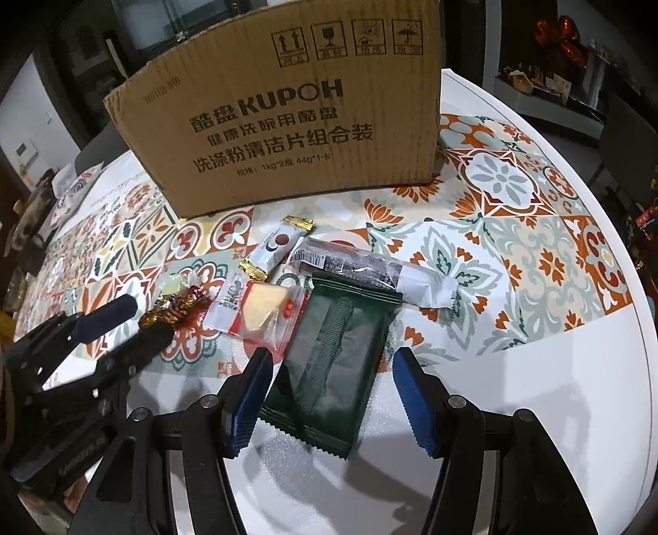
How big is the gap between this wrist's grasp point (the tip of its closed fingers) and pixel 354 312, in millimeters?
24

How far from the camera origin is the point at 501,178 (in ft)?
0.602

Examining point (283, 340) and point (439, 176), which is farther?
point (439, 176)

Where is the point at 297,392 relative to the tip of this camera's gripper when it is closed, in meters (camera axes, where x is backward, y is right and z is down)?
(0.010, -0.019, 0.018)

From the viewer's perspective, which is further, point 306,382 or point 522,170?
point 522,170

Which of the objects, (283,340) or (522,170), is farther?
(522,170)

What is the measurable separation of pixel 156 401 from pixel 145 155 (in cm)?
18.7

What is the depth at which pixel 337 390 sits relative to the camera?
0.116 metres

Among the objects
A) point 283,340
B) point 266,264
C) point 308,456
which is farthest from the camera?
point 266,264

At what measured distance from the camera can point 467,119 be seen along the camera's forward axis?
24.4 centimetres

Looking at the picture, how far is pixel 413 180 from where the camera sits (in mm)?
182

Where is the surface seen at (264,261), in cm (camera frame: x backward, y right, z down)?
(-16.3, -4.5, -1.5)

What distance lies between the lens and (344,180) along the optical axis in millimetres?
185

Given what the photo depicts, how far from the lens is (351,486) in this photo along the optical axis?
0.326 feet

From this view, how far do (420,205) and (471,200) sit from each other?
0.150 ft

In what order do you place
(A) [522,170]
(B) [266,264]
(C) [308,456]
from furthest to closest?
(A) [522,170] > (B) [266,264] > (C) [308,456]

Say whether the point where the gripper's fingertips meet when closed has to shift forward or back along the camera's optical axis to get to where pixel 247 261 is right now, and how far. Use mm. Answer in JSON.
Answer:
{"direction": "forward", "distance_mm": 39}

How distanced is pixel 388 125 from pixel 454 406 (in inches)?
6.28

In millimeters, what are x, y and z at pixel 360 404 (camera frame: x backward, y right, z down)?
(-114, 13, 59)

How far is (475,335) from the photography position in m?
0.127

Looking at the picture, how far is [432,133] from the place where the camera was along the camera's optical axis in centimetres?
14.1

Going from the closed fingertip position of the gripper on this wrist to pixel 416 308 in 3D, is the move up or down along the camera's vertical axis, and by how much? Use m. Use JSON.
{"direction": "up", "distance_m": 0.022}

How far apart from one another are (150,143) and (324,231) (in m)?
0.155

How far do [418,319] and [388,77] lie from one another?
5.64 inches

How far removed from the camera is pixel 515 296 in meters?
0.132

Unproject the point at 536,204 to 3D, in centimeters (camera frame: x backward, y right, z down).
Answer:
(-16.4, 18.1, -7.1)

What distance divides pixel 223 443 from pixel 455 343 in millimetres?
122
